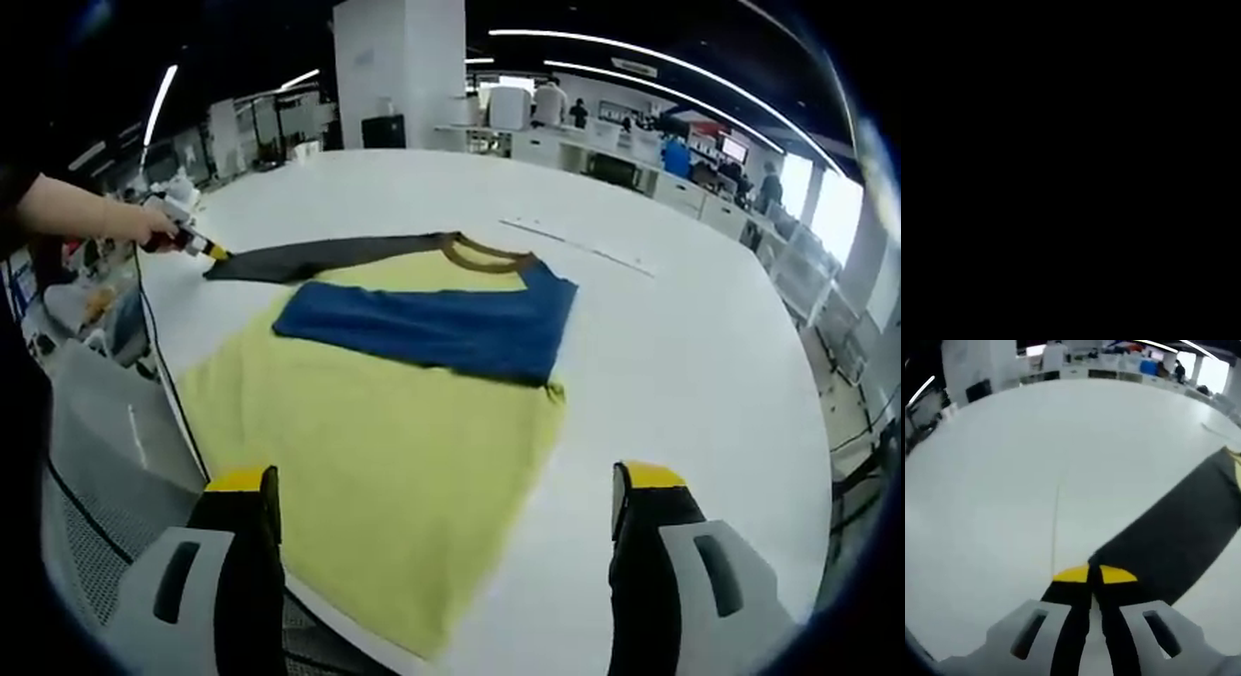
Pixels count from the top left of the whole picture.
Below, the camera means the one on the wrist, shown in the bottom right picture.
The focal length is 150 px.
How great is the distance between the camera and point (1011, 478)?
0.20m

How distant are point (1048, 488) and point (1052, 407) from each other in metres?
0.29

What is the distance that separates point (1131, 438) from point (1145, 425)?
8.2cm

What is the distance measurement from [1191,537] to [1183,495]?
60 millimetres

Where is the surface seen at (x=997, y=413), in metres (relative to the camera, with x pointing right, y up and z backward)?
(-0.267, 0.308, -0.376)

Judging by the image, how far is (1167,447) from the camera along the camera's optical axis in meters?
0.22

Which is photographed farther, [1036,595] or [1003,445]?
[1003,445]

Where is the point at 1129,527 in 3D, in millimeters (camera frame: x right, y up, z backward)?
(57, -20, -140)

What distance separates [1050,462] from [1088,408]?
0.753 feet

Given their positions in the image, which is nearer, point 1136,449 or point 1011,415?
point 1136,449

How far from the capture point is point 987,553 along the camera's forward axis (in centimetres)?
14.0

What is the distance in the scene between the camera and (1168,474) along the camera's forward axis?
181 mm

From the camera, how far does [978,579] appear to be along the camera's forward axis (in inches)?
4.93

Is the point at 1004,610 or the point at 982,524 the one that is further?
the point at 982,524

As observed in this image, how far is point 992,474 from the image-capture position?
206 millimetres

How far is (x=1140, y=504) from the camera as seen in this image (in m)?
0.16

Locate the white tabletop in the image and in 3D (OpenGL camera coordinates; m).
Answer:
(1003, 480), at (-0.100, 0.038, -0.196)

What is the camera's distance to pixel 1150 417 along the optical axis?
0.947 feet

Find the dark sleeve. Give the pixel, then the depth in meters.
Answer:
(1171, 539), 0.128 meters
